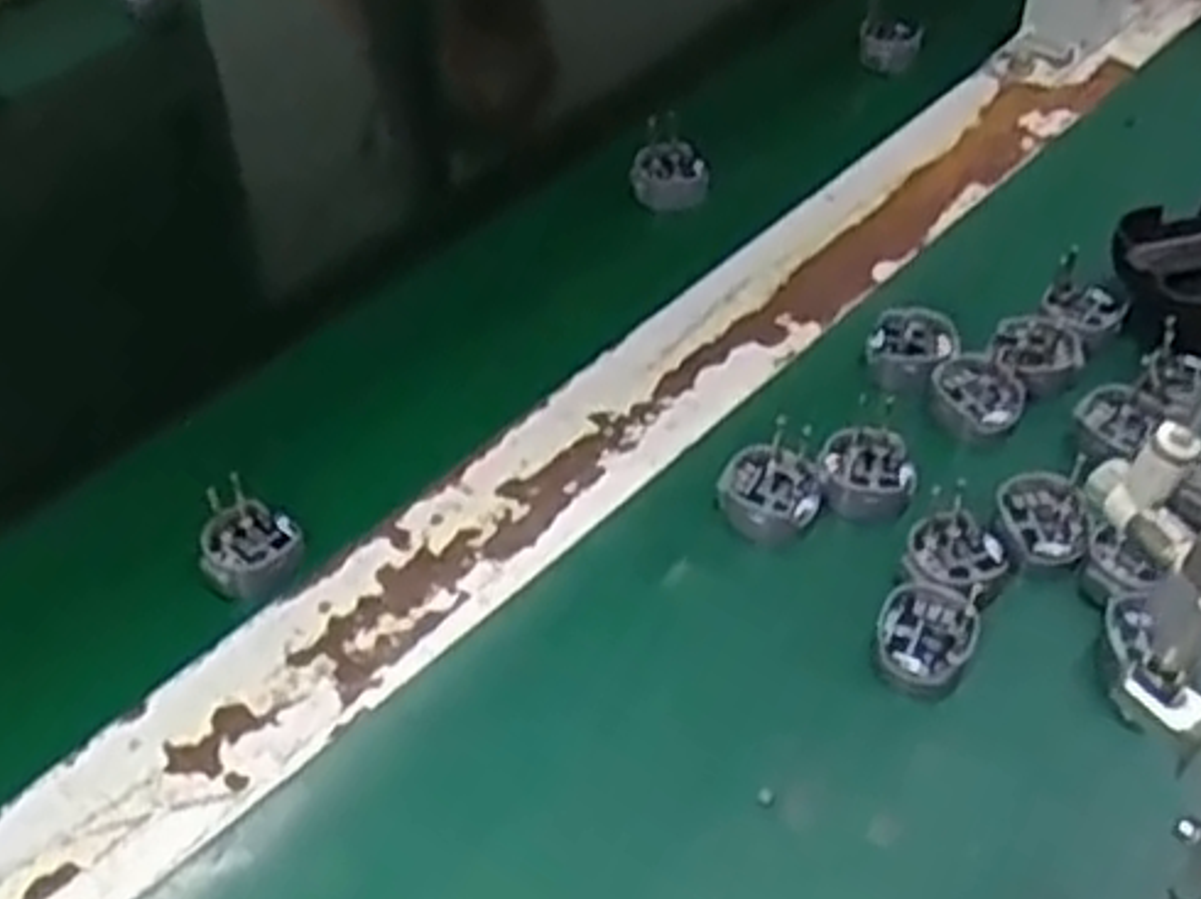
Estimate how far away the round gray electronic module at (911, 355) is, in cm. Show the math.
Edge pixels: (863, 349), (960, 349)
True size ≈ 3.1 cm
Apparent size = 960 - 863 = 97 px
Focal length ≈ 1460 px
Distance = focal length · true size / apparent size = 1460 · 3.1 / 97 = 46.7 cm
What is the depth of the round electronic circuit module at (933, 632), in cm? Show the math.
Edge pixels: (926, 582), (927, 699)
True size ≈ 3.1 cm
Apparent size = √((927 - 926)² + (699 - 582)²) = 117 px
Distance = focal length · true size / apparent size = 1460 · 3.1 / 117 = 38.7 cm
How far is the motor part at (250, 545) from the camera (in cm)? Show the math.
Edge pixels: (237, 472), (237, 601)
True size ≈ 3.7 cm
Apparent size = 601 - 472 = 129 px
Distance = focal length · true size / apparent size = 1460 · 3.7 / 129 = 41.9 cm
